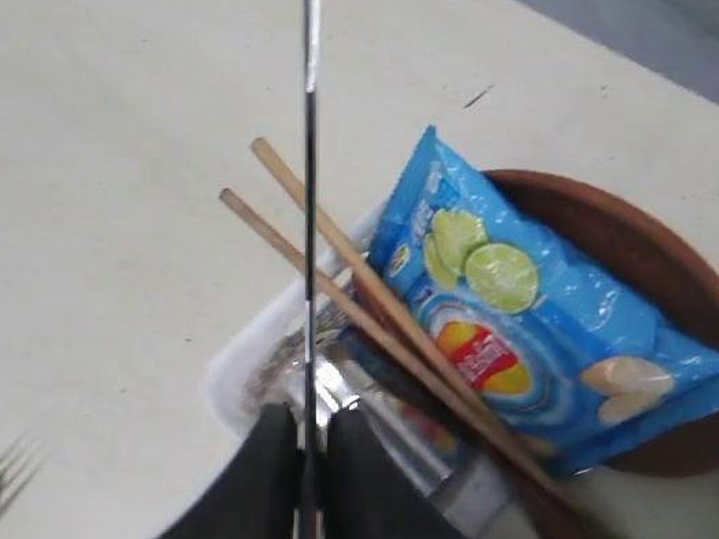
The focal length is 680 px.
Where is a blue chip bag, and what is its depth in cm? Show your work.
Location: (571, 355)
Edge pixels: (383, 213), (662, 431)
Apparent size = sqrt((662 - 383)**2 + (431 - 213)**2) = 354 px
Physical size ~ 13.0 cm
Distance from the camera = focal length * physical size / apparent size = 680 * 13.0 / 354 = 25.0 cm
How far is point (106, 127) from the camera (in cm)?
40.8
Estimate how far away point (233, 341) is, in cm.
35.8
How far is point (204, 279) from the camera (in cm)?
37.2
